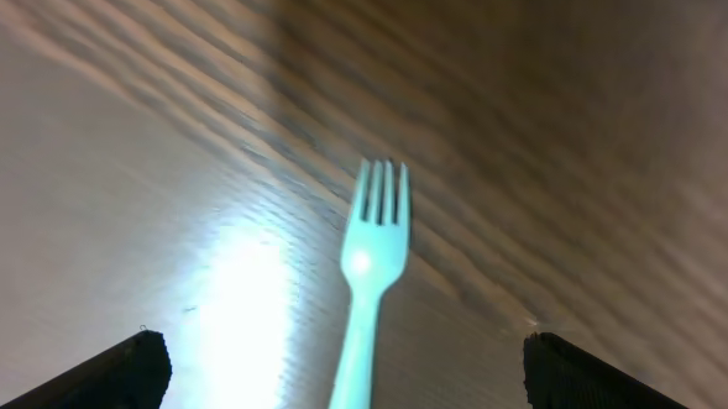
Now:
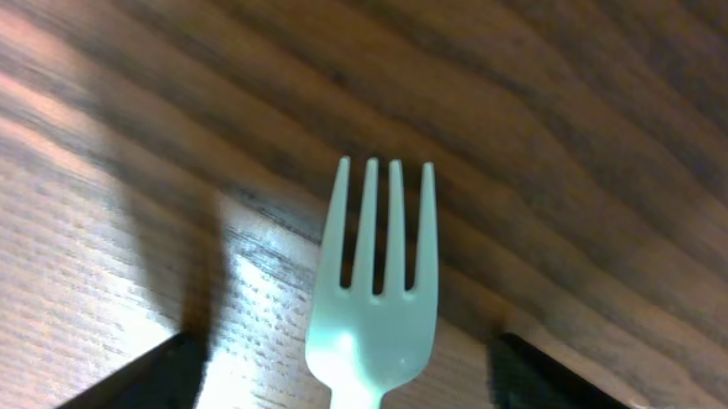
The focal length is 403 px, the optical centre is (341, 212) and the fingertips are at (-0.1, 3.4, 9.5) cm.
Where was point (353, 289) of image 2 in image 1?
[366, 221]
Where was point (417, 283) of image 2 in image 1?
[398, 221]
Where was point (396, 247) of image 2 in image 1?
[387, 203]
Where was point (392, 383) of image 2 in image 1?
[385, 283]
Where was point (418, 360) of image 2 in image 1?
[399, 265]
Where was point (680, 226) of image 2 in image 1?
[526, 199]
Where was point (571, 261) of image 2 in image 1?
[480, 222]
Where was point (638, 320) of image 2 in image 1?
[521, 259]
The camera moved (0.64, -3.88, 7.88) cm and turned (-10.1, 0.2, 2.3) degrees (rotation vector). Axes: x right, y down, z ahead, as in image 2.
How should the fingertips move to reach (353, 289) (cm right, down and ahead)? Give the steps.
Match in image 1: (366, 221)
Lens distortion: small
Corrected for the turn = (366, 221) rotated by (10.1, -0.2, -2.3) degrees = (364, 148)
Parallax in y = 148 − 289 = -141 px
Pixels from centre = 148 − 212 = -64 px
Depth = (focal length × move down − pixels from centre × move ahead) ÷ parallax = (403 × (-3.88) − (-64) × 7.88) ÷ (-141) = (-1563.64 − (-504.32)) ÷ (-141) = -1059.32 ÷ (-141) = 7.5 cm
Right of the camera = (x − centre x) × depth ÷ focal length = (353 − 341) × 7.5 ÷ 403 = 0.2 cm
Down from the camera = (y − centre y) × depth ÷ focal length = (289 − 212) × 7.5 ÷ 403 = 1.4 cm
From the fingertips = (right, down, depth) − fingertips = (0.2, 1.4, 7.5) − (-0.1, 3.4, 9.5) = (0.3, -2.0, -2.0) cm
Would closing now pinch that exact spot? no
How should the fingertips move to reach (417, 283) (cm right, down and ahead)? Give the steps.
Match in image 1: (398, 221)
Lens distortion: small
Corrected for the turn = (398, 221) rotated by (10.1, -0.2, -2.3) degrees = (396, 147)
Parallax in y = 147 − 283 = -136 px
Pixels from centre = 147 − 212 = -65 px
Depth = (focal length × move down − pixels from centre × move ahead) ÷ parallax = (403 × (-3.88) − (-65) × 7.88) ÷ (-136) = (-1563.64 − (-512.2)) ÷ (-136) = -1051.44 ÷ (-136) = 7.7 cm
Right of the camera = (x − centre x) × depth ÷ focal length = (417 − 341) × 7.7 ÷ 403 = 1.5 cm
Down from the camera = (y − centre y) × depth ÷ focal length = (283 − 212) × 7.7 ÷ 403 = 1.4 cm
From the fingertips = (right, down, depth) − fingertips = (1.5, 1.4, 7.7) − (-0.1, 3.4, 9.5) = (1.6, -2.0, -1.8) cm
Would closing now pinch that exact spot? no
